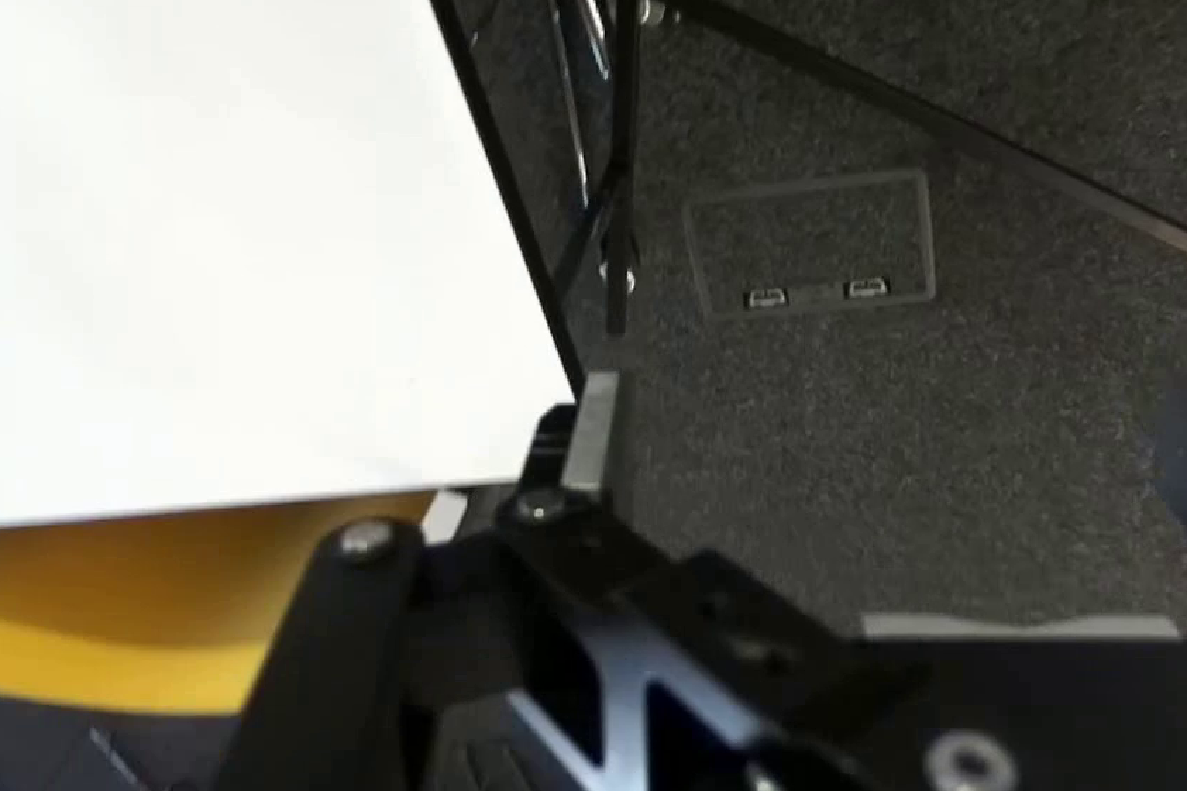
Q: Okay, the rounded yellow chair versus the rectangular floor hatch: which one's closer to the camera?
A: The rounded yellow chair.
